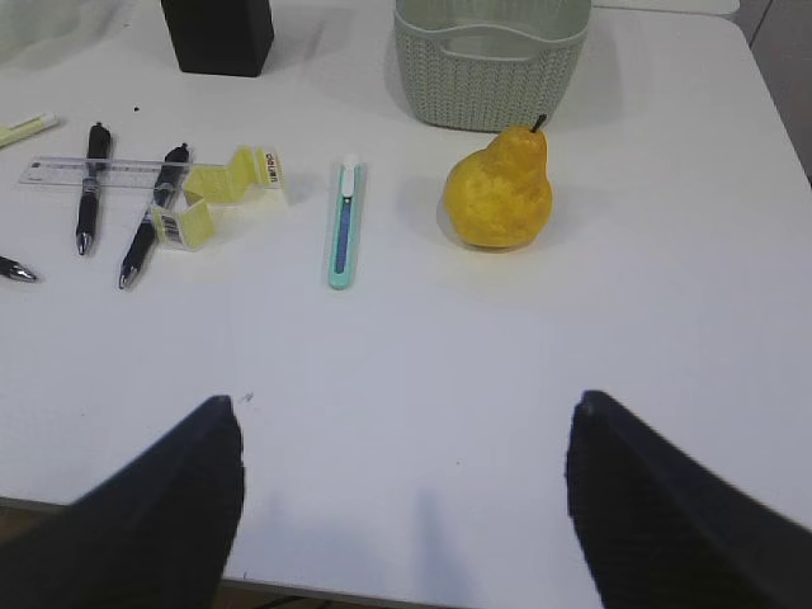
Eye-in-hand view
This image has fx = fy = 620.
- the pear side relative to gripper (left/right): Right.
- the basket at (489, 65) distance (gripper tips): 39 cm.
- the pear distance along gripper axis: 29 cm.
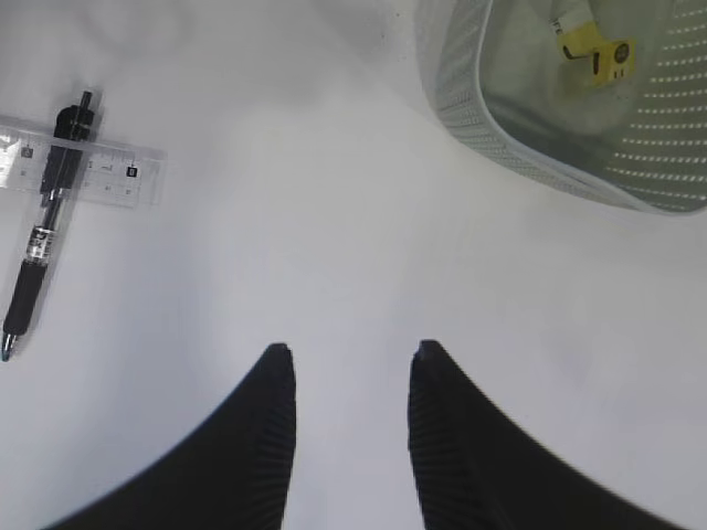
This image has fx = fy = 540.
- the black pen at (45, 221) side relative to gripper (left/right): Left.
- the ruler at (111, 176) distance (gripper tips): 22 cm.
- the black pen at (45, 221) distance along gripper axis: 17 cm.
